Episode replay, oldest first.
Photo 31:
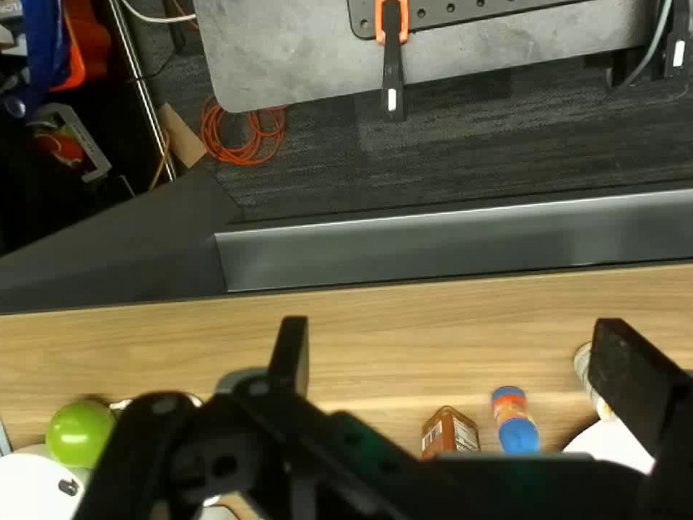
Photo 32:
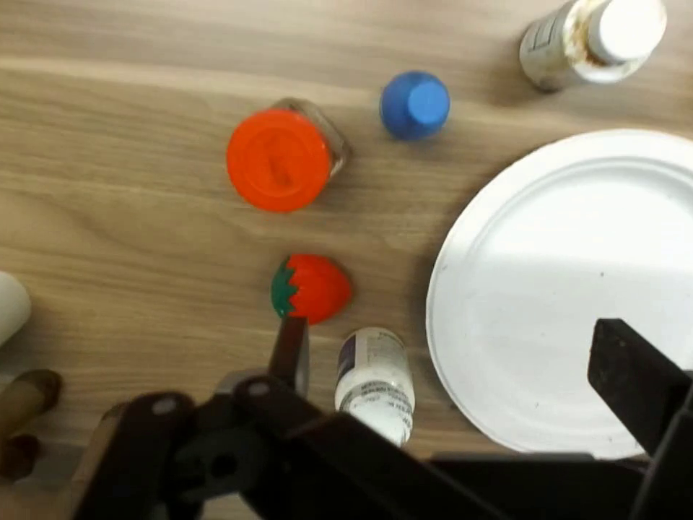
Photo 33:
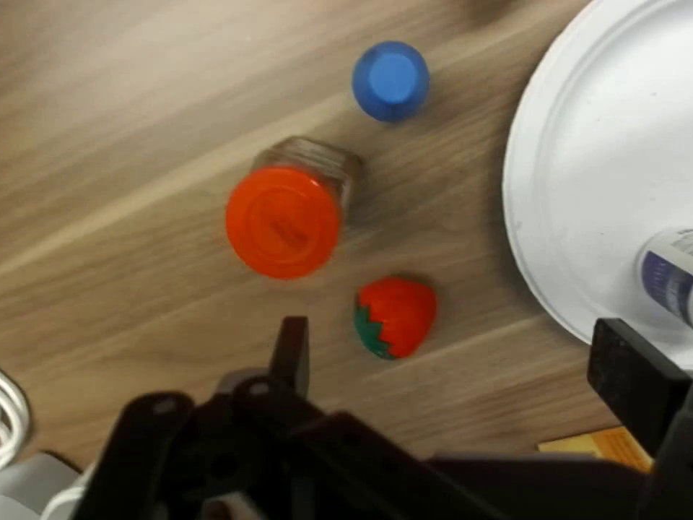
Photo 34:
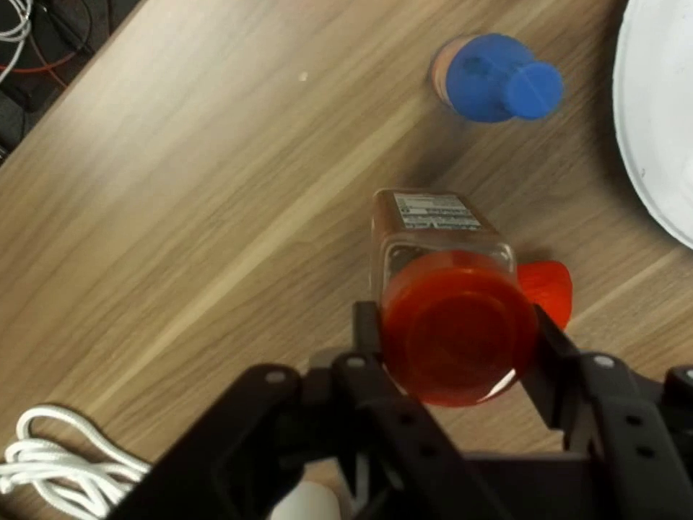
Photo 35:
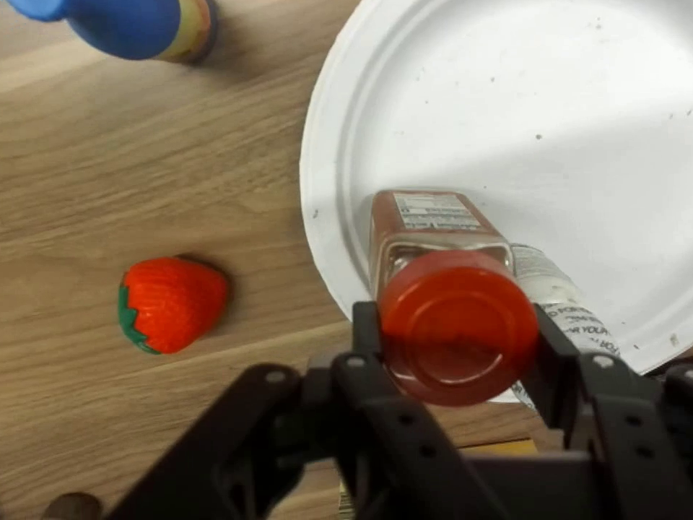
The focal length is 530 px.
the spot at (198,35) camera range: 0.21m
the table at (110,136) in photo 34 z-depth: 0.27m
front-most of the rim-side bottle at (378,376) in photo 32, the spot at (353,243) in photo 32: the rim-side bottle at (378,376) in photo 32
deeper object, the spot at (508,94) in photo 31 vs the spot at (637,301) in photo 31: the spot at (508,94) in photo 31
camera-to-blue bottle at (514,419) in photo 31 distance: 0.46m
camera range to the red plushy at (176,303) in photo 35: 0.24m
